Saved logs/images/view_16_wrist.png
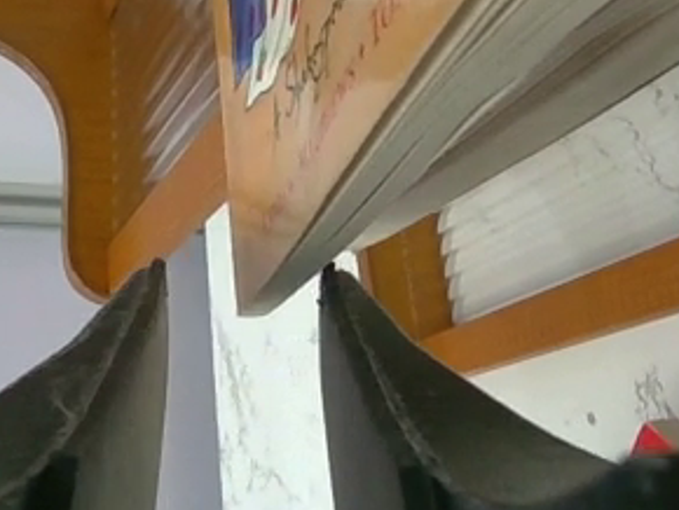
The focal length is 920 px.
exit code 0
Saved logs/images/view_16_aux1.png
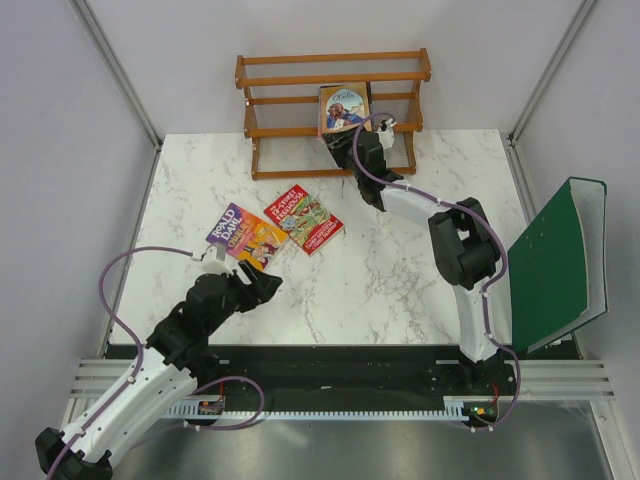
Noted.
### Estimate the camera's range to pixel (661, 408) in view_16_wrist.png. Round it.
Maybe 13 in.

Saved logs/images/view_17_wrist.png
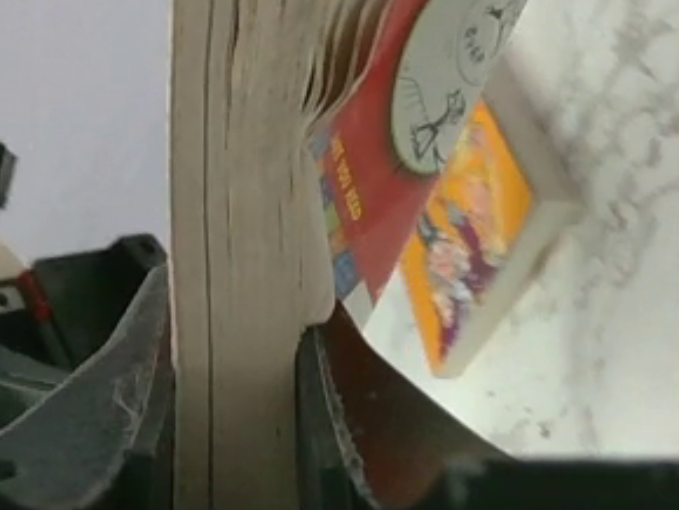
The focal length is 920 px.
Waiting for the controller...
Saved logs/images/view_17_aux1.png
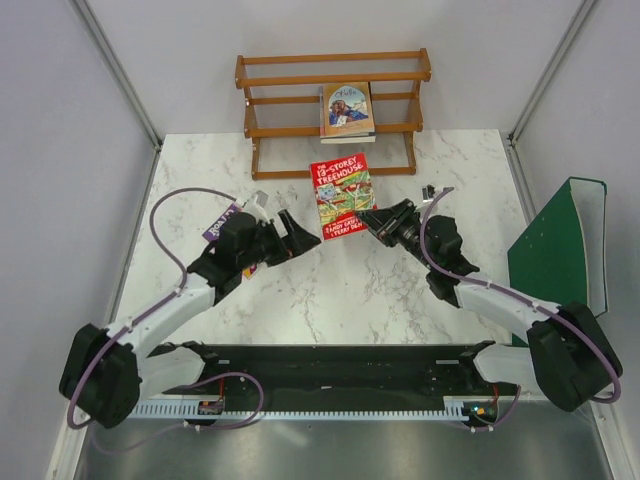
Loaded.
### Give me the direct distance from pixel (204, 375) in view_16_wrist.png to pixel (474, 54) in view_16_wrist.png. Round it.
Around 27 in, point to point.

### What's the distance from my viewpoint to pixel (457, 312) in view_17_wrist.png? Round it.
Close to 18 in.

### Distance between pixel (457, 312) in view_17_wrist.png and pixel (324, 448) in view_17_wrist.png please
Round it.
Just about 15 in.

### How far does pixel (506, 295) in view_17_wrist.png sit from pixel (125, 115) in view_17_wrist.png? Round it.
Best guess: 18 in.

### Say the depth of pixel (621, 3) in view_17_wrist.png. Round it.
Depth: 16 in.

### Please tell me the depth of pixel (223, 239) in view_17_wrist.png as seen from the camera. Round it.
Around 4 in.

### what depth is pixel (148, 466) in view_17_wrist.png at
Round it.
Somewhere near 3 in.

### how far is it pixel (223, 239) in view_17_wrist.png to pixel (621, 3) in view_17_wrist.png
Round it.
roughly 13 in

